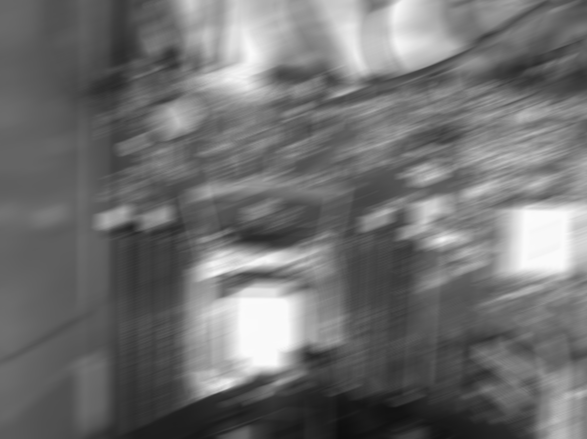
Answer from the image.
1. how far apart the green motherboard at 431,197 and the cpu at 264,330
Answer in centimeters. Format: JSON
{"answer_cm": 12.3}
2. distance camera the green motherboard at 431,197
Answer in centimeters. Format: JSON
{"answer_cm": 21.2}
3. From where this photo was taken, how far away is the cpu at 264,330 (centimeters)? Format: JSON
{"answer_cm": 20.1}
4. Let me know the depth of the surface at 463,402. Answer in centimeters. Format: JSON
{"answer_cm": 20.6}
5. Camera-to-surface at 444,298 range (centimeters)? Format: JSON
{"answer_cm": 21.6}
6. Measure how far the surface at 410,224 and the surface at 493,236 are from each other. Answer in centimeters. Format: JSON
{"answer_cm": 6.4}
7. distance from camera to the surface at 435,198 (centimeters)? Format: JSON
{"answer_cm": 21.2}
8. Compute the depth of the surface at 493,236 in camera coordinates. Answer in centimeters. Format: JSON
{"answer_cm": 21.6}
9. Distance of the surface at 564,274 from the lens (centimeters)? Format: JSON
{"answer_cm": 21.2}
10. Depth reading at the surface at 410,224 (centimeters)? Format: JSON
{"answer_cm": 19.1}
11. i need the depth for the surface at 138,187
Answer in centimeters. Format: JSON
{"answer_cm": 20.2}
